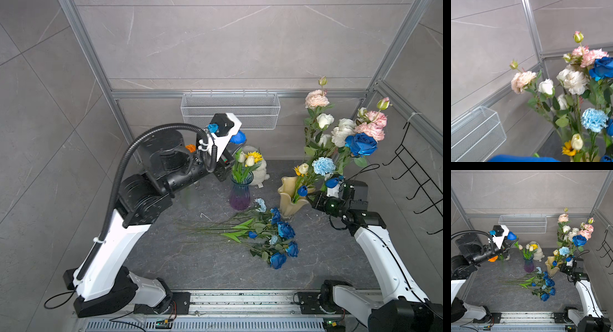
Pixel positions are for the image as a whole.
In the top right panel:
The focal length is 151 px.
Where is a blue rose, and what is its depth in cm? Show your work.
Pixel: (606, 67)
Endpoints: (604, 56), (607, 77)
Apparent span = √((607 − 604)² + (77 − 56)²) = 21 px
True span ≈ 5.2 cm
Distance = focal length × true span ÷ apparent span = 151 × 5.2 ÷ 21 = 37.4 cm
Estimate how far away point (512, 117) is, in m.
0.79
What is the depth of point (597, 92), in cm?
41.8
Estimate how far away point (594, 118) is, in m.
0.40
